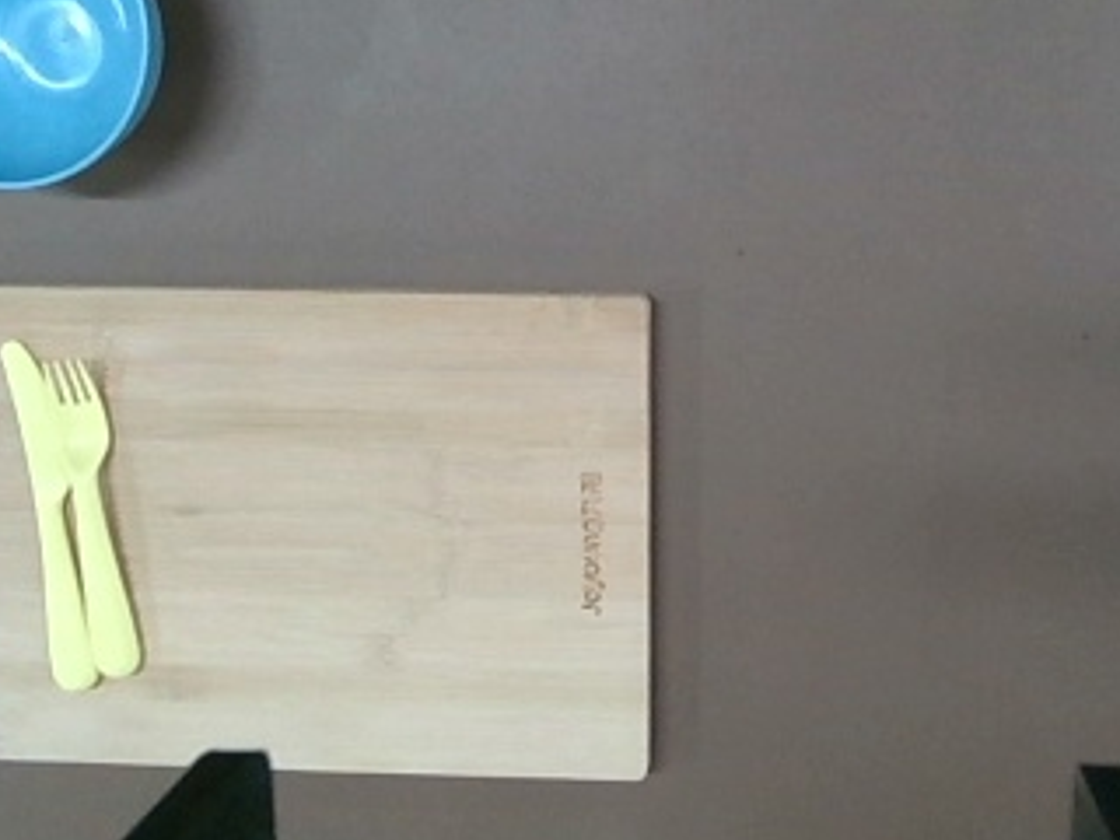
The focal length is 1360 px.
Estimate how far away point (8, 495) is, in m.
0.65
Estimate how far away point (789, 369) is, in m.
0.65
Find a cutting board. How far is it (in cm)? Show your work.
Location: (379, 495)
Endpoints: (299, 768), (305, 292)
Size in pixels = √((305 - 299)² + (768 - 292)²) = 476 px
Actual size ≈ 23.7 cm
Distance from the camera = focal length × actual size / size in pixels = 1360 × 23.7 / 476 = 67.7 cm
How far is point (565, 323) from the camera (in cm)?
63.3
